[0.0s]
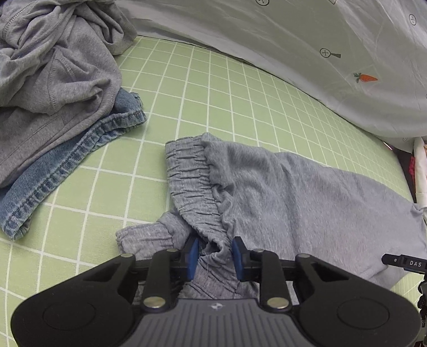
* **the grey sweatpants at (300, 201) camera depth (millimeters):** 245
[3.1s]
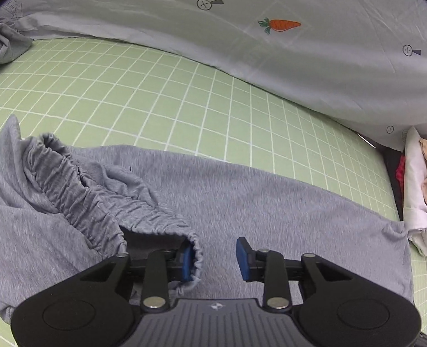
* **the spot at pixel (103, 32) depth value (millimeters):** 345
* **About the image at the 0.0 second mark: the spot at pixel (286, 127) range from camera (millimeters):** 356
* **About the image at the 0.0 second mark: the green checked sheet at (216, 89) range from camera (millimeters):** 339
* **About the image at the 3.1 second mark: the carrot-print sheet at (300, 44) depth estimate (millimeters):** 322
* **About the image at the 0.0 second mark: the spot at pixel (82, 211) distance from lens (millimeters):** 166
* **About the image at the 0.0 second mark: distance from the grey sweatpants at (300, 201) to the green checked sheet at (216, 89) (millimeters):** 227
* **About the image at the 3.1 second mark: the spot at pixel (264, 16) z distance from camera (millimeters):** 292
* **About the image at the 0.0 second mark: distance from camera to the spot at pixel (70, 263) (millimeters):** 138
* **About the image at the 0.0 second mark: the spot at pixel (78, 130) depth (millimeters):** 182
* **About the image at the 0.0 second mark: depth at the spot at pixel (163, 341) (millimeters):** 40
